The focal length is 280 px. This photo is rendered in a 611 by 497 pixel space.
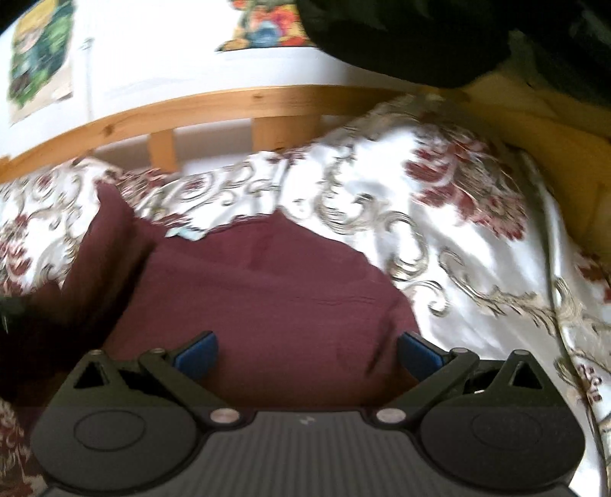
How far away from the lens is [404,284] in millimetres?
220

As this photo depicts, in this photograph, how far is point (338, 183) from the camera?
325 millimetres

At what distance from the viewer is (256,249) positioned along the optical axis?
26.4 cm

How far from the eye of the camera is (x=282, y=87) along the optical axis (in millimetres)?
413

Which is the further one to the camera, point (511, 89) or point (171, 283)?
point (511, 89)

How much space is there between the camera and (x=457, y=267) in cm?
21.8

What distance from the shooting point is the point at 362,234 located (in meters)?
0.271

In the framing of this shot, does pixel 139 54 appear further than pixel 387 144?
Yes

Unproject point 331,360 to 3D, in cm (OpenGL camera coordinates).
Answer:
(1.5, -6.4, -18.6)

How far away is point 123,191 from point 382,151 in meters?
0.428

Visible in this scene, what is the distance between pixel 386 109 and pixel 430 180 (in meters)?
0.160

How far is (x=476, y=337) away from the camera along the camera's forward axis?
0.555ft

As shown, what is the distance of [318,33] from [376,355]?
30.8 cm

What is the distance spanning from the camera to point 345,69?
1.507 ft

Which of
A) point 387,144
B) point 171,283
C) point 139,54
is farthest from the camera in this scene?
point 139,54

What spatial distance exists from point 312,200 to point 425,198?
12.6cm

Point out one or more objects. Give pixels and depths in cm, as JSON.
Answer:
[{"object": "white bedspread", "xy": [477, 245], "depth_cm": 23.1}, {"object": "white wall", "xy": [160, 57], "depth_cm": 39.4}, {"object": "slatted wooden headboard", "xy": [237, 103], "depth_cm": 41.6}]

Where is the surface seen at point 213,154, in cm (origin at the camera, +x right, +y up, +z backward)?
(-18.0, 21.1, -48.2)
